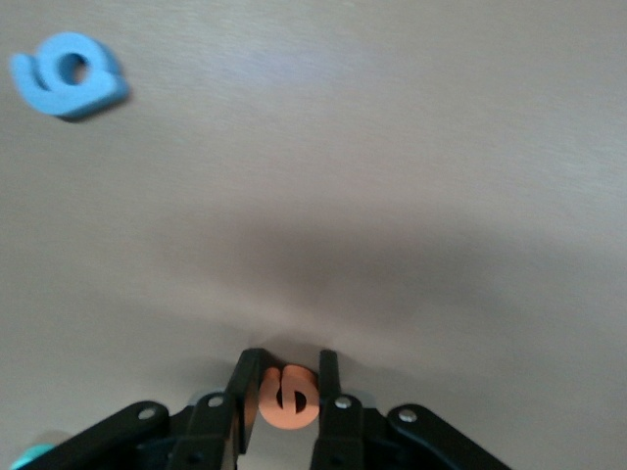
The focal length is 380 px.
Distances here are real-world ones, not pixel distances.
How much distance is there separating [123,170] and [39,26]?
57 millimetres

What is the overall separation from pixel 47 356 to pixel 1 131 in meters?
0.094

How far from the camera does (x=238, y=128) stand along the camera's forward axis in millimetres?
141

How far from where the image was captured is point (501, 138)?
5.48 inches

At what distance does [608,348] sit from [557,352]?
21mm

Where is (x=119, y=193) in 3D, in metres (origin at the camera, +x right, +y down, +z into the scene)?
(-0.077, -0.017, 0.147)

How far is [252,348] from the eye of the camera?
159 mm

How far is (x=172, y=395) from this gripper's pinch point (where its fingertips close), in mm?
52

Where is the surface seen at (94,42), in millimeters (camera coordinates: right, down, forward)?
(-76, -67, 130)

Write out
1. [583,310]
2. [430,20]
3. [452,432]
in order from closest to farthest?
[452,432]
[430,20]
[583,310]

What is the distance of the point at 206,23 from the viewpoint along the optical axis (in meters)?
0.134

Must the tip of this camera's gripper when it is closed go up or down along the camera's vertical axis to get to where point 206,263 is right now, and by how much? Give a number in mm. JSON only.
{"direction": "up", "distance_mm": 49}

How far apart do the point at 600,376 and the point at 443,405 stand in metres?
0.066

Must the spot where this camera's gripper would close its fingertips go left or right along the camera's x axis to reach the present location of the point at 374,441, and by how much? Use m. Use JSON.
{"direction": "right", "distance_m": 0.027}

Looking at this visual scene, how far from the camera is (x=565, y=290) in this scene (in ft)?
0.493

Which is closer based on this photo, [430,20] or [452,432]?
[452,432]

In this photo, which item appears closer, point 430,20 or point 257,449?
point 430,20

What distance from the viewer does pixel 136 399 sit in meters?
0.165

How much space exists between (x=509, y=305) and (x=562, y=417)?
0.193 feet

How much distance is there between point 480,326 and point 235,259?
0.338 feet

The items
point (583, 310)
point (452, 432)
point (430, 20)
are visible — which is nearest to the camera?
point (452, 432)

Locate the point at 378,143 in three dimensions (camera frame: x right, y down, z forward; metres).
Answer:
(0.023, -0.035, 0.141)

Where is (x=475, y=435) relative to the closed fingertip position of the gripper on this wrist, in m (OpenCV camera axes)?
(0.081, 0.028, 0.001)

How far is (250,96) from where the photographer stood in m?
0.138

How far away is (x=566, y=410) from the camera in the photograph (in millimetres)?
162

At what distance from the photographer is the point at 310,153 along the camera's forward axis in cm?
14.2

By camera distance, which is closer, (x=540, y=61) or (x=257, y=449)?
(x=540, y=61)
